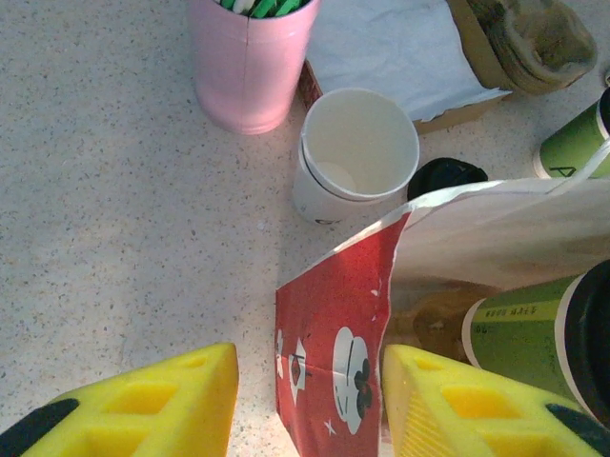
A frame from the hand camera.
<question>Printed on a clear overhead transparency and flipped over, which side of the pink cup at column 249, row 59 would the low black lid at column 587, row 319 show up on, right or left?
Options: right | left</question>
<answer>left</answer>
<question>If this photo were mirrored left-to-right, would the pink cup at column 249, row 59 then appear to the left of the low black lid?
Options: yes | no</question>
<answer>no</answer>
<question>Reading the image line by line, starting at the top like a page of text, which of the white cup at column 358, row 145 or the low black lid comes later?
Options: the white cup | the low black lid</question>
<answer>the low black lid</answer>
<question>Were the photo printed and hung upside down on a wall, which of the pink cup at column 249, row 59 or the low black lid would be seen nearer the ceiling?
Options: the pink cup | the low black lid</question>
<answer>the low black lid</answer>
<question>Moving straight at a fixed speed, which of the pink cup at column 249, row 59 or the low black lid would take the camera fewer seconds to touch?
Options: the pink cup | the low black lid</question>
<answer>the low black lid</answer>
